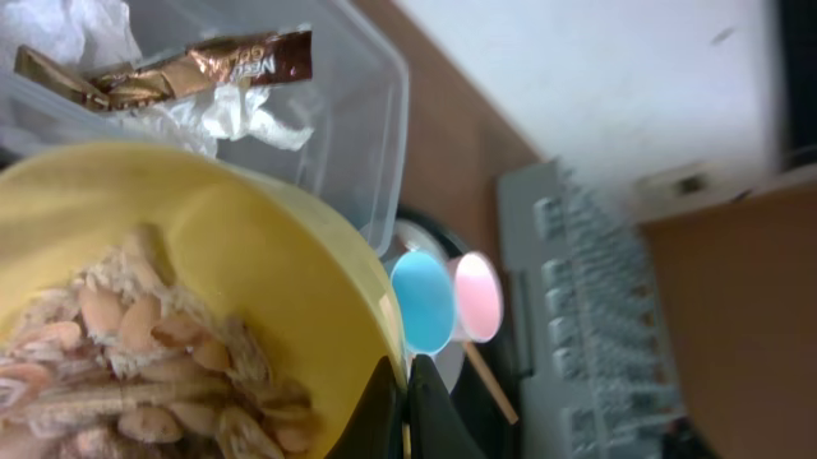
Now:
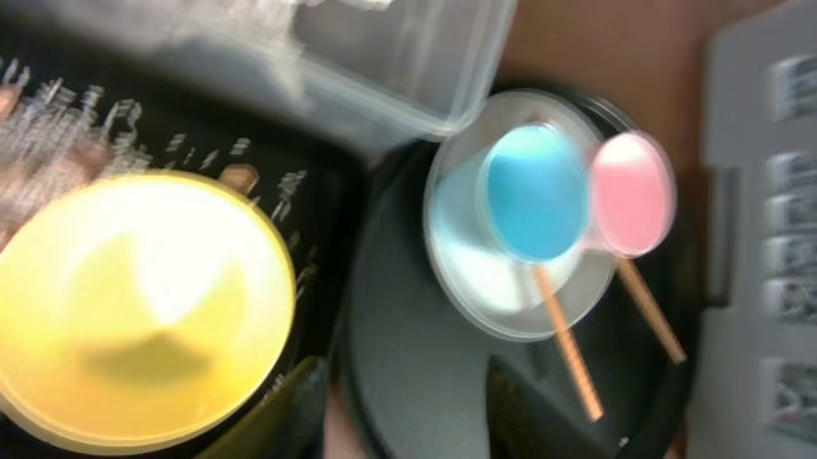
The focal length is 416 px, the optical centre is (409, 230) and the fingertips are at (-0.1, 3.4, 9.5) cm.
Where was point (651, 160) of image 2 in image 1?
[488, 272]
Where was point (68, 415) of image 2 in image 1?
out of view
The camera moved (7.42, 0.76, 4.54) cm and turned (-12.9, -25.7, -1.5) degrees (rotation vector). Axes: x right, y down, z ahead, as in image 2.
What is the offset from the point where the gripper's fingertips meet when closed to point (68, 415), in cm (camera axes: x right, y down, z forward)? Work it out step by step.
Match in image 1: out of view, so can't triangulate
Depth: about 18.9 cm
Right of the camera: about -15.7 cm
Down from the camera: about 8.5 cm
Offset = (right, down, depth) - fingertips = (-15.7, 8.5, 18.9) - (-0.1, 3.4, 9.5) = (-15.6, 5.1, 9.4) cm
Between the fingers? no
